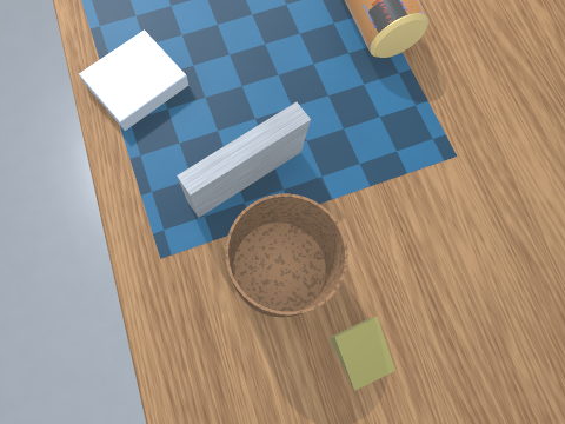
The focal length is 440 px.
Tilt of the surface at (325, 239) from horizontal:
88 degrees
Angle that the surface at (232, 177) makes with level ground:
90 degrees
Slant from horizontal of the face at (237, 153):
0 degrees
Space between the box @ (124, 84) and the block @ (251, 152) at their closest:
106 mm
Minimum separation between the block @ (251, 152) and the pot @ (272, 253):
39 mm
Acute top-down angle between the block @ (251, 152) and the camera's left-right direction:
36 degrees
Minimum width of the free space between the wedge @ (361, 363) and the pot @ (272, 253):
32 mm
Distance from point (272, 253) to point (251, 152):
107 mm
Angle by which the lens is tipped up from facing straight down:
17 degrees
